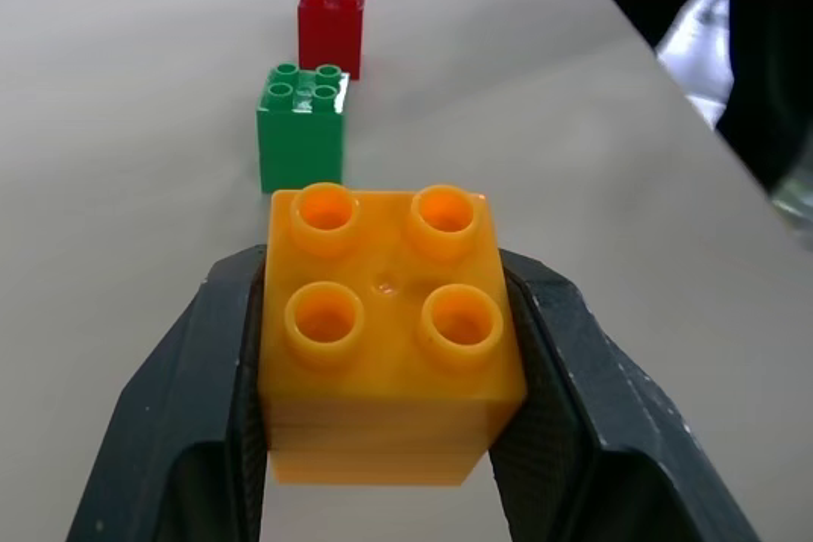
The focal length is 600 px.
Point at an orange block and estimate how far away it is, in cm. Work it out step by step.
Pixel: (393, 383)
Edge pixels: (262, 332), (515, 336)
Span in the image = √((515 − 262)² + (336 − 332)²) = 253 px
True span ≈ 3.2 cm
Depth = focal length × true span / span in the image = 600 × 3.2 / 253 = 7.6 cm
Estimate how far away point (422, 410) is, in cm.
7.2
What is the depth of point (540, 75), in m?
0.299
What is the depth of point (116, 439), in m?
0.061
